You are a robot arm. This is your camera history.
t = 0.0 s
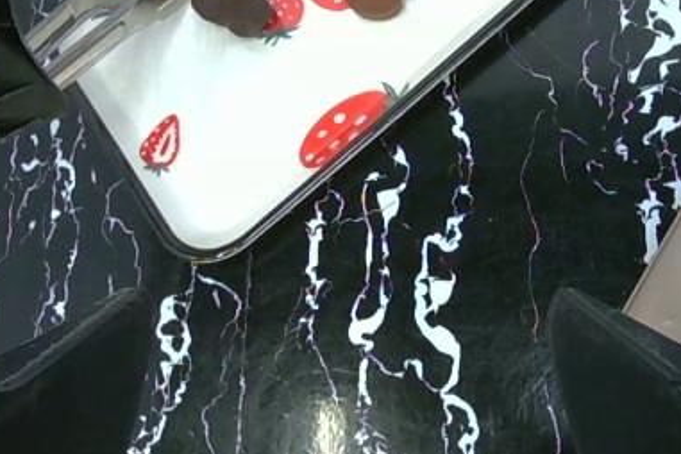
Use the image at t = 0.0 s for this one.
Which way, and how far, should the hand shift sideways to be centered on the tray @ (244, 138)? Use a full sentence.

The arm's lateral step to align the jaws with the tray @ (244, 138) is 0.070 m to the left.

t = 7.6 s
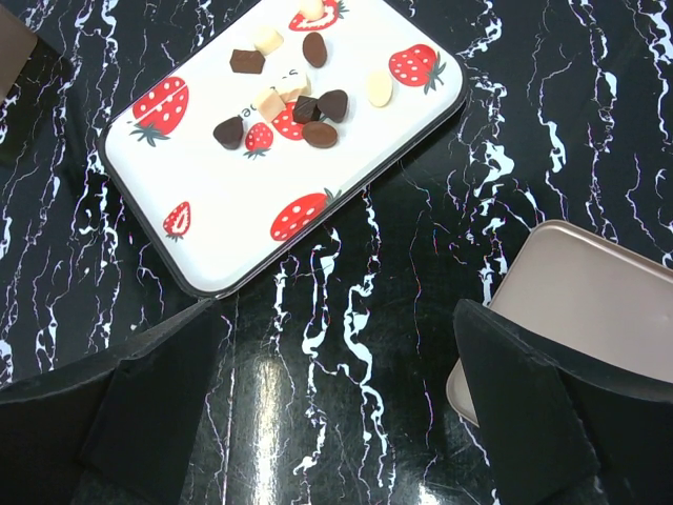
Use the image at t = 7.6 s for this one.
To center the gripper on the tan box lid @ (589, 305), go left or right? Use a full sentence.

Aligning the TCP with the tan box lid @ (589, 305) requires a shift to the right.

